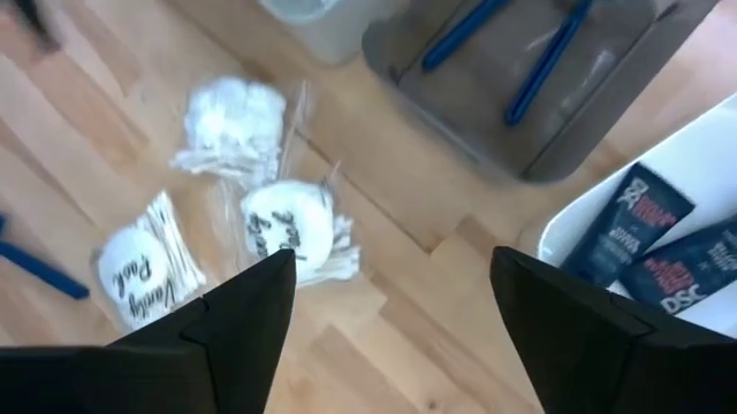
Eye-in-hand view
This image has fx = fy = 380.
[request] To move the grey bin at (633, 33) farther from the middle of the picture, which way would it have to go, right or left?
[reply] Right.
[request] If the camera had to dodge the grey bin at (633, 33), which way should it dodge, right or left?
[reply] Left.
